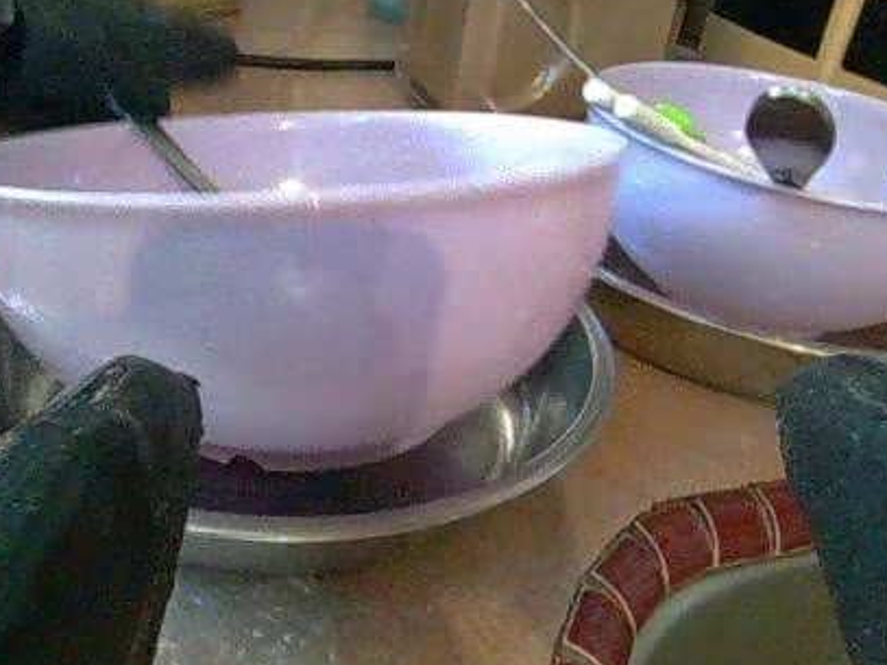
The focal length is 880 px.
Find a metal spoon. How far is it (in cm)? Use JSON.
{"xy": [798, 131], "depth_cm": 21.3}
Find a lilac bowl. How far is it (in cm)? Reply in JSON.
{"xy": [380, 264], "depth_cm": 13.5}
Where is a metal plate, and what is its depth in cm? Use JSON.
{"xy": [260, 520], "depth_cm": 15.4}
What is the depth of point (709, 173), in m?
0.241
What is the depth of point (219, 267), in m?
0.131
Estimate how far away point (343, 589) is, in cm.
17.9
